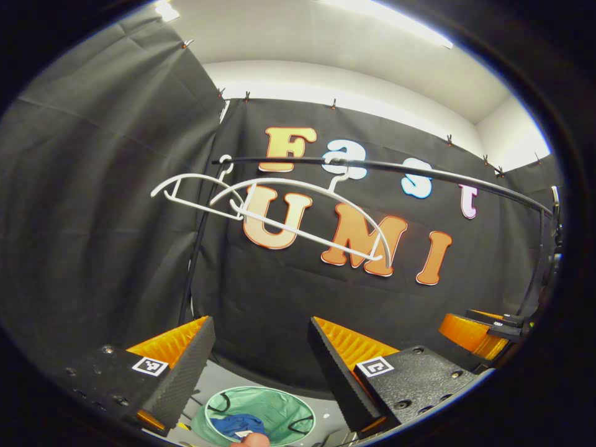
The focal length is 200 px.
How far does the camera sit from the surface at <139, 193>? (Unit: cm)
Around 56.1 cm.
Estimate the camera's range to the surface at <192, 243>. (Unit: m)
Around 0.934 m.
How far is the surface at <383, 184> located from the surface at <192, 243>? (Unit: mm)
Around 1025 mm.
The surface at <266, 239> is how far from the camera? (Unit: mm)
Around 903 mm.
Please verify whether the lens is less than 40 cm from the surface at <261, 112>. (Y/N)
N.
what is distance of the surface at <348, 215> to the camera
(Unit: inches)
Around 33.9 in.
